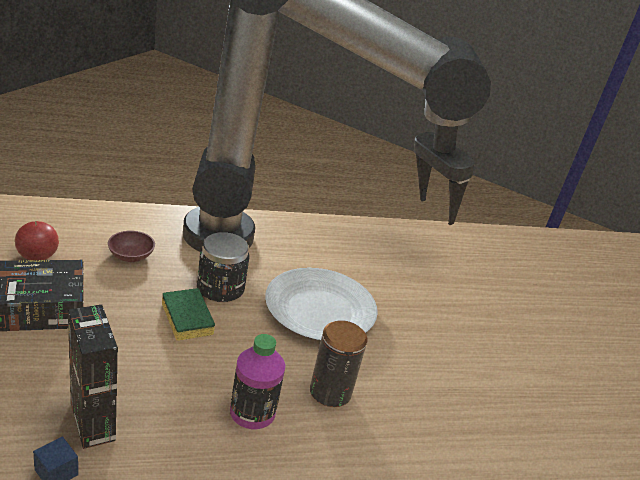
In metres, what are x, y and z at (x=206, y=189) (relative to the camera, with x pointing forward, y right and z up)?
(1.238, -0.203, 0.091)

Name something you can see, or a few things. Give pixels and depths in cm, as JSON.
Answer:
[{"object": "jar", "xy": [223, 267], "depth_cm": 115.3}, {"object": "bowl", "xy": [131, 245], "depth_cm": 128.0}]

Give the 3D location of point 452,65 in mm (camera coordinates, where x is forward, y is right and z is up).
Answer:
(1094, 210, 276)

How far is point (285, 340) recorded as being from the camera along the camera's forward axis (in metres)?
1.147

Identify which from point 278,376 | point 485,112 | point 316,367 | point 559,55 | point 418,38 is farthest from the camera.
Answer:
point 485,112

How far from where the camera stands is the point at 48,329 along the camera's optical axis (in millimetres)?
1071

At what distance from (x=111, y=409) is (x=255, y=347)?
19.9 cm

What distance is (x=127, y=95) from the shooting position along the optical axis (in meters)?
4.010

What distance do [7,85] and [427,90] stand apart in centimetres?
328.1

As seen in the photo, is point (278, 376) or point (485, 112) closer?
point (278, 376)

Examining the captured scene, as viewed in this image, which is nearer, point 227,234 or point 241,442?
point 241,442

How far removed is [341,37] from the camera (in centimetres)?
110.3

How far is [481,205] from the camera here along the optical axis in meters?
3.655

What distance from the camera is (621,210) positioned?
11.884 ft

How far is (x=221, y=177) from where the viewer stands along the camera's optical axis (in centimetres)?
122.5

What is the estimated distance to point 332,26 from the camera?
1.090 meters

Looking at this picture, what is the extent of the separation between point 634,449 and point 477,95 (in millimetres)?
612

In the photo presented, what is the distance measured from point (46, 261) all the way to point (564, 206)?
241.7 cm
